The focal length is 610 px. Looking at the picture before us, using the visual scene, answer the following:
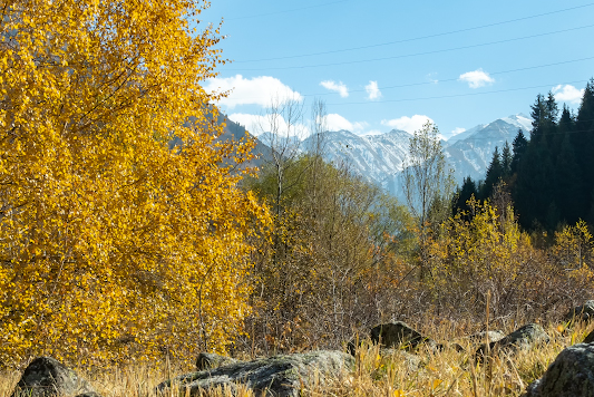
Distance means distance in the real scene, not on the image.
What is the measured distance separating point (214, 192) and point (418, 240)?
58.1 feet

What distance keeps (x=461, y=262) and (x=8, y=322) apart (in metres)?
12.0

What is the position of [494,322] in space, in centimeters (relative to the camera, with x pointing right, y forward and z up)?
(283, 843, -178)

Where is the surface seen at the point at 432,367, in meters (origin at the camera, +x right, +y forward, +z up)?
(0.90, 3.92, -1.12)

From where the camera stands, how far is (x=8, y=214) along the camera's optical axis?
7.76 m

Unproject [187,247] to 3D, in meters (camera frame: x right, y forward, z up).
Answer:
(-1.52, 8.76, -0.70)

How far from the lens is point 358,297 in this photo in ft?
43.0

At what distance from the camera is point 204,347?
949 cm

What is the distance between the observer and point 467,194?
212ft

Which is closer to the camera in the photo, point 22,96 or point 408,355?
point 408,355

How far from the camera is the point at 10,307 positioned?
25.3ft

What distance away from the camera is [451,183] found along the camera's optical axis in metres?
40.1

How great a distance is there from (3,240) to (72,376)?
10.1 feet

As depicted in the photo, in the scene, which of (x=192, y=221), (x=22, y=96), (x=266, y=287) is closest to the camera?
(x=22, y=96)

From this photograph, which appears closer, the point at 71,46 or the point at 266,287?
the point at 71,46

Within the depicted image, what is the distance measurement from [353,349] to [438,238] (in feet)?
91.7

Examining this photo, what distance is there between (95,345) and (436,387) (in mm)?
6364

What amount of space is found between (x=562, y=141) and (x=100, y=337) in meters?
67.2

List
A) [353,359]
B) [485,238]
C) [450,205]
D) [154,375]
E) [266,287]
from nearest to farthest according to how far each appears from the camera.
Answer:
[353,359], [154,375], [266,287], [485,238], [450,205]

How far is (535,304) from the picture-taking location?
11002mm

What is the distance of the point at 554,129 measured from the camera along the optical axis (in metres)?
68.8

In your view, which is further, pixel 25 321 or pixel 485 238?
pixel 485 238

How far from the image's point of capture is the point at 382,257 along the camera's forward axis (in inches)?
898
